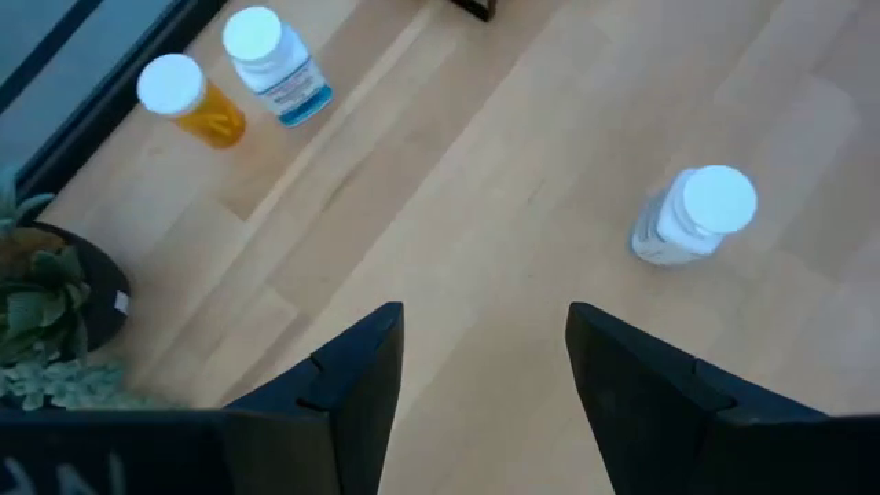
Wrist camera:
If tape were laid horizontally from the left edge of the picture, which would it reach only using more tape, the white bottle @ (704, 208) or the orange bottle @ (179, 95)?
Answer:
The white bottle
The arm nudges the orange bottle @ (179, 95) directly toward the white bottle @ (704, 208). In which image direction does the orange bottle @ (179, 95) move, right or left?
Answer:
Right
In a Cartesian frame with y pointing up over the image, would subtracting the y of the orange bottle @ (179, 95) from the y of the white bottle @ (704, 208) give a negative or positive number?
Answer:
Negative
